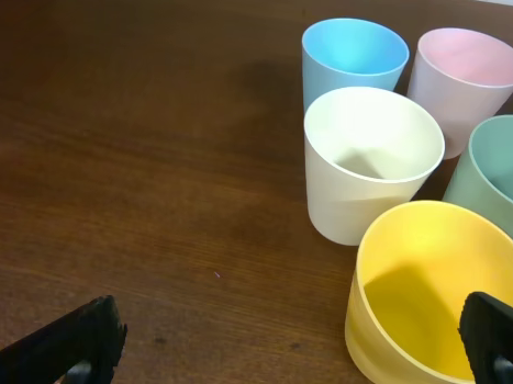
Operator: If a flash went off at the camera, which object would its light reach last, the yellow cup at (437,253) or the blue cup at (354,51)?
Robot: the blue cup
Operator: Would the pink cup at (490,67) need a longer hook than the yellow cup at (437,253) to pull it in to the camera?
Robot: yes
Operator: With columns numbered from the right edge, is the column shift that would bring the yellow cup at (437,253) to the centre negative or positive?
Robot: positive
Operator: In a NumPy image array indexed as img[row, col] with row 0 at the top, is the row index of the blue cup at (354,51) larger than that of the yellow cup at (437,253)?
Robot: no
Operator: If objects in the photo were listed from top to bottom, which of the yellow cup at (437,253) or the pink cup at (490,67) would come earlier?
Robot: the pink cup
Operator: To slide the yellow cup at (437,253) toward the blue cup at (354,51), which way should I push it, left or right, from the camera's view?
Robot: left
